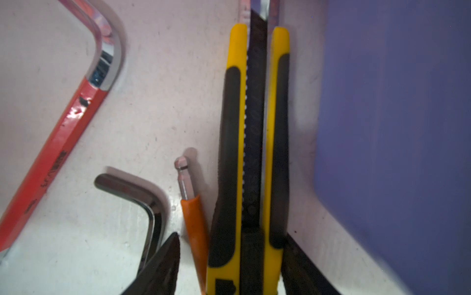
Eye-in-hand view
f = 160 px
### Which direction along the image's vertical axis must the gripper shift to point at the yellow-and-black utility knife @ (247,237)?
up

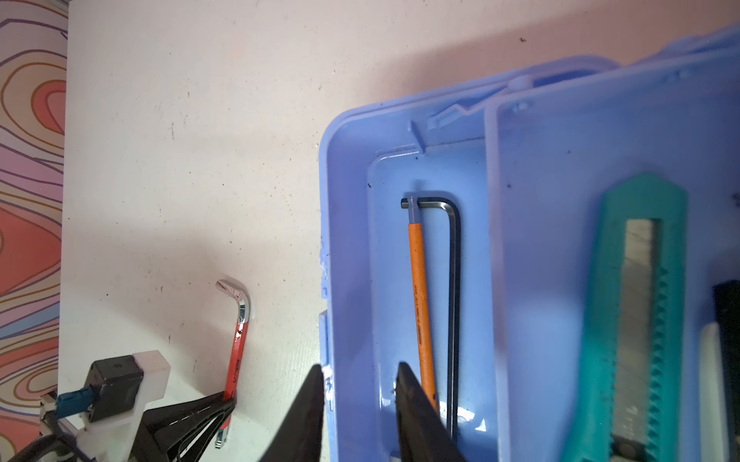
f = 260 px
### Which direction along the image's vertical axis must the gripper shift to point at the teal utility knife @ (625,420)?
down

